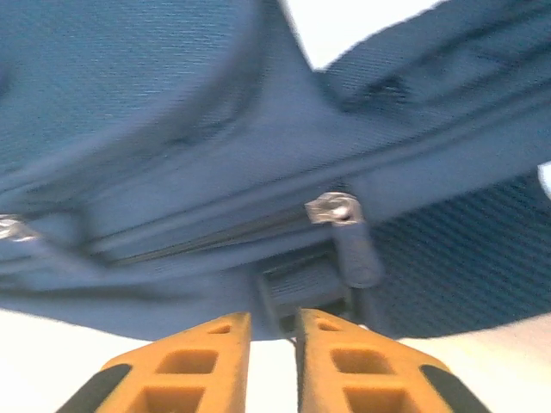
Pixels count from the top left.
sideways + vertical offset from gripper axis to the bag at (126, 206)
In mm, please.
62 left, 9 up
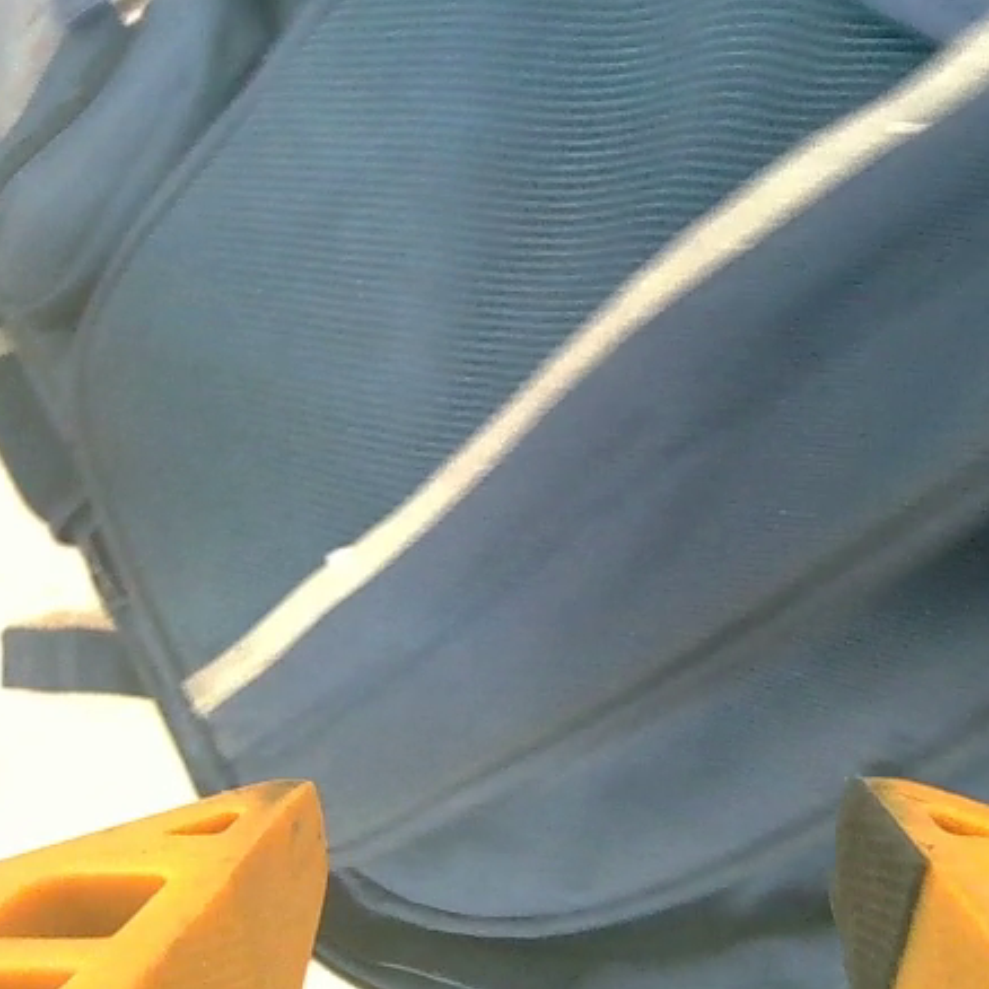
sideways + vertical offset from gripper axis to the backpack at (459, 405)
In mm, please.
25 left, 11 up
